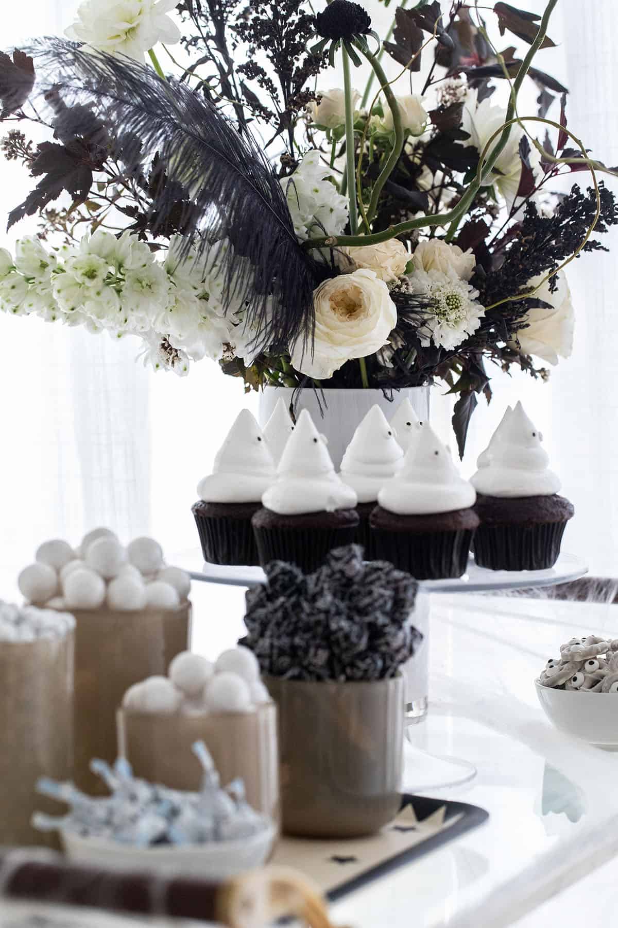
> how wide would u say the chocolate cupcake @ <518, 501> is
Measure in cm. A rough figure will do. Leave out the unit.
7
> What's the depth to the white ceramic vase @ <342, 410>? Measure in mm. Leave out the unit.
1308
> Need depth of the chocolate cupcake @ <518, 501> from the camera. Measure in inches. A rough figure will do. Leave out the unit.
48
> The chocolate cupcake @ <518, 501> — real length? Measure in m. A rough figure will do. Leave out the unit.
0.12
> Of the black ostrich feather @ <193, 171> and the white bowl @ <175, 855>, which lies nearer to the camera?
white bowl
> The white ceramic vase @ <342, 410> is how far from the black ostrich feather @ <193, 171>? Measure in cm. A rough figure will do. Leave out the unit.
25
